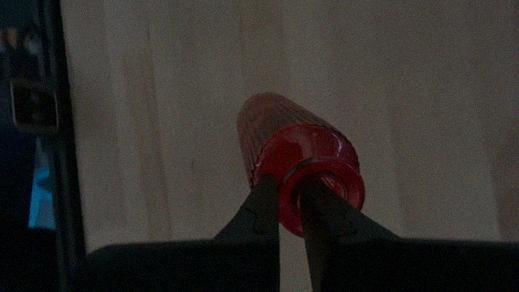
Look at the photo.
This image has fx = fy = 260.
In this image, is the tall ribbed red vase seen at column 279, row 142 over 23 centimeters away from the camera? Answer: No.
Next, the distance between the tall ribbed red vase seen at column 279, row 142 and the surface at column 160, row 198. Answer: Estimated: 20.8 centimeters.
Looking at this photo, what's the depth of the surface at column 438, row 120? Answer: About 26.3 centimeters.
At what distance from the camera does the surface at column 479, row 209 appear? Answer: 26.0 centimeters, roughly.
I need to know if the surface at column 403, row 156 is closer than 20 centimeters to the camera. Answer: No.
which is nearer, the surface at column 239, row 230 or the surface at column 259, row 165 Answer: The closer one is the surface at column 239, row 230.
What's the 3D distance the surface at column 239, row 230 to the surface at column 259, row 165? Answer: Estimated: 4.5 centimeters.
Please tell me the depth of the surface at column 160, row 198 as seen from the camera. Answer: The surface at column 160, row 198 sits about 27.3 centimeters away.
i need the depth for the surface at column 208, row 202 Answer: It's about 27.1 centimeters away.
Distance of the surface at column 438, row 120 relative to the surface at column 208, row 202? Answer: approx 24.8 centimeters
